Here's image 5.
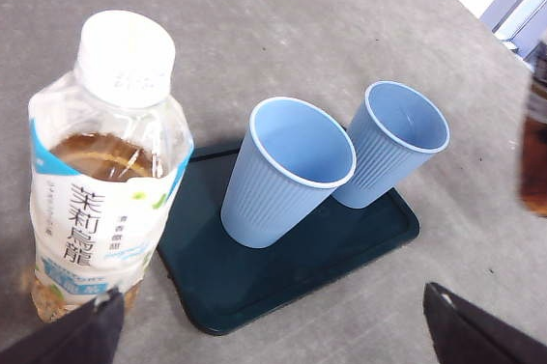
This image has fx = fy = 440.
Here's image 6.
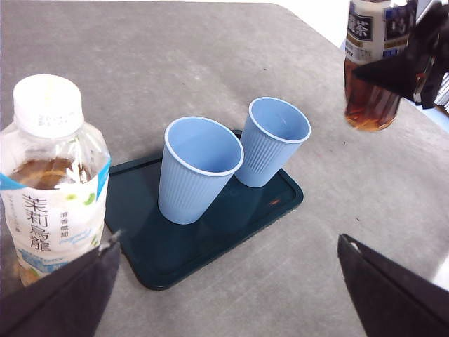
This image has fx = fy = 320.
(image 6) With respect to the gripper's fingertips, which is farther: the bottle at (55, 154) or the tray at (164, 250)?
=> the tray
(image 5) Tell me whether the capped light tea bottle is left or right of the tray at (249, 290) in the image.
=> left
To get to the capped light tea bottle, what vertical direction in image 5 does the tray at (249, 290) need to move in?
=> up
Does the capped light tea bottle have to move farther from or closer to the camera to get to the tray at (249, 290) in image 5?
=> farther
